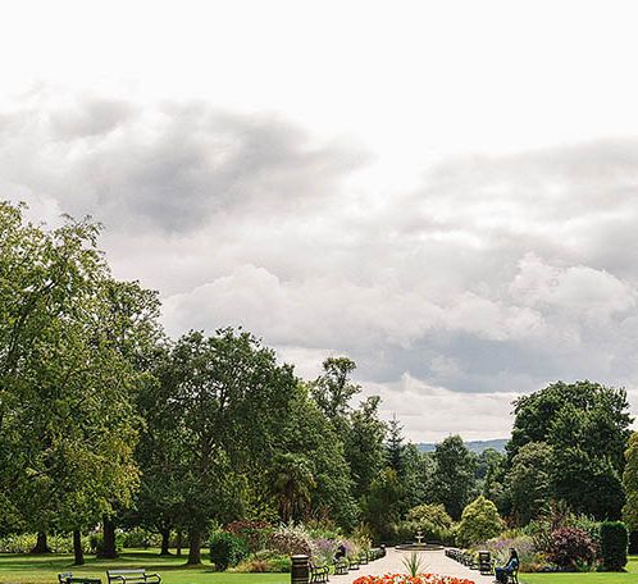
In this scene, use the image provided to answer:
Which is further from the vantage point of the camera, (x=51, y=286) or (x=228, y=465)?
(x=228, y=465)

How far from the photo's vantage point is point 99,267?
33.0 meters

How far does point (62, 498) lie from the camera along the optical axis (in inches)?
1228

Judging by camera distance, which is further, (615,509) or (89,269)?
(615,509)

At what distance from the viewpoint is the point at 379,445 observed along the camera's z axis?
75693 millimetres

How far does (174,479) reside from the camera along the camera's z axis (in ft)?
137

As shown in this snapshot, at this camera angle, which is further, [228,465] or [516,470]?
[516,470]

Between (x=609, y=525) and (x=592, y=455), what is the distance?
3020 cm

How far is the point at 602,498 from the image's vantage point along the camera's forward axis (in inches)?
2378

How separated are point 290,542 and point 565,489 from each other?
96.5 ft

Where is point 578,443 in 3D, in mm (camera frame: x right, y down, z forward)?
(18155, 10619, 66880)

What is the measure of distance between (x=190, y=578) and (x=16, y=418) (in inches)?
315

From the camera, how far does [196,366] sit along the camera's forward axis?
42.4m

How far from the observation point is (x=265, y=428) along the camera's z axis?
140ft

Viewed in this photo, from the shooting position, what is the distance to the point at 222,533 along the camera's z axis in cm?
3585

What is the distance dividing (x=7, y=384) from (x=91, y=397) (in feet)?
12.2

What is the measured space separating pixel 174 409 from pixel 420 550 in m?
33.3

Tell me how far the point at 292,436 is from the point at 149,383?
12155mm

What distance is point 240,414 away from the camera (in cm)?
4231

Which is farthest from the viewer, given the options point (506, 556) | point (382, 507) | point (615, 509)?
point (382, 507)

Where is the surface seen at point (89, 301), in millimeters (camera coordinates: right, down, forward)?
(-8350, 359, 33216)

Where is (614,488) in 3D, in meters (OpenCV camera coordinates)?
(18.66, 12.42, 60.67)

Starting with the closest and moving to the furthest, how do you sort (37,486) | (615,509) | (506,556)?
(37,486)
(506,556)
(615,509)
